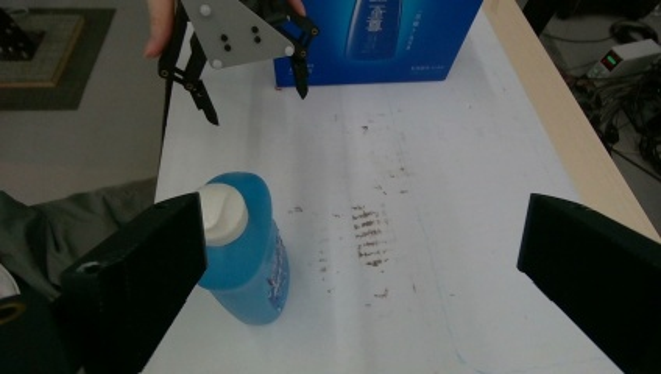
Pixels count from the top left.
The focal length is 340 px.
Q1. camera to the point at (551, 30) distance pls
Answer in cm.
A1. 161.1 centimetres.

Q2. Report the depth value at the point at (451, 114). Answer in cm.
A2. 46.4 centimetres.

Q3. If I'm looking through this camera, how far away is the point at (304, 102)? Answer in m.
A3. 0.466 metres.

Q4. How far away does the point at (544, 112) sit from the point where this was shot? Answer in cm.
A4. 48.6 centimetres.

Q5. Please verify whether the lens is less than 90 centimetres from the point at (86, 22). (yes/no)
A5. No.

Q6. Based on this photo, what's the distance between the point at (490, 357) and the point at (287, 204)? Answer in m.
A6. 0.256 metres.

